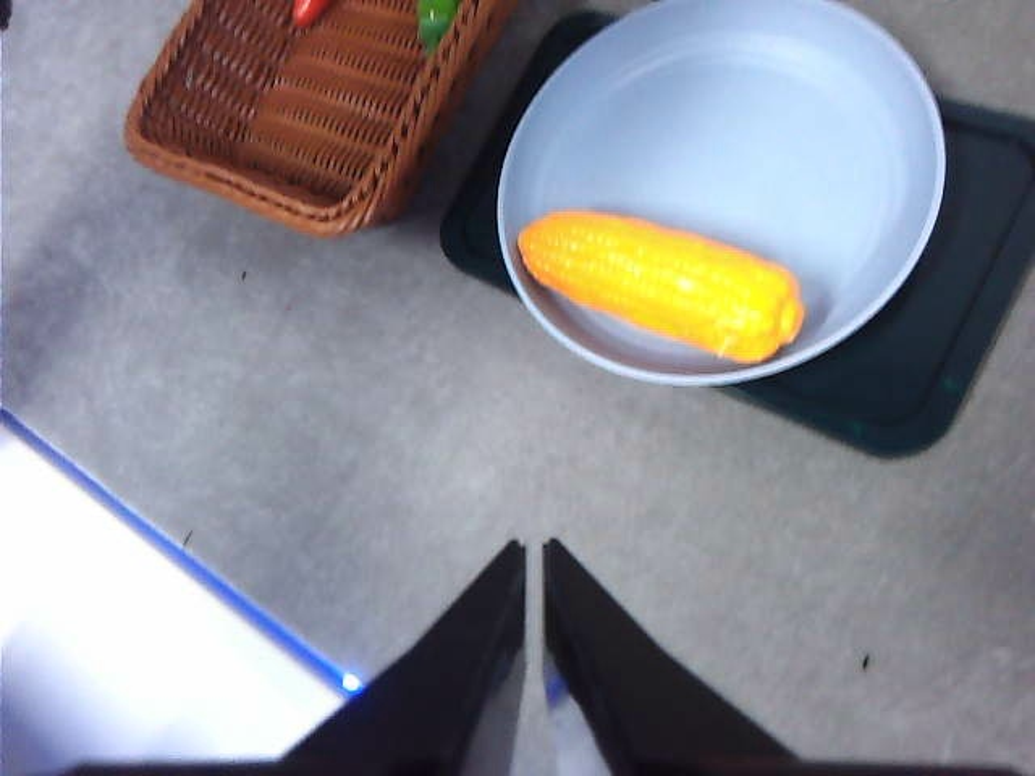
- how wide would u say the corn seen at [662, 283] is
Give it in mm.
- I'd put it at 46 millimetres.
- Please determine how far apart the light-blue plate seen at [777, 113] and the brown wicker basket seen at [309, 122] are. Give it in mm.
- It's about 276 millimetres.
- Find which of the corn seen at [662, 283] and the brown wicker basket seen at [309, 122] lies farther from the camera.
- That's the brown wicker basket.
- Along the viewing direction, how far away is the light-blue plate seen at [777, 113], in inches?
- About 14.1 inches from the camera.
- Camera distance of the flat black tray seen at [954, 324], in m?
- Estimated at 0.313 metres.
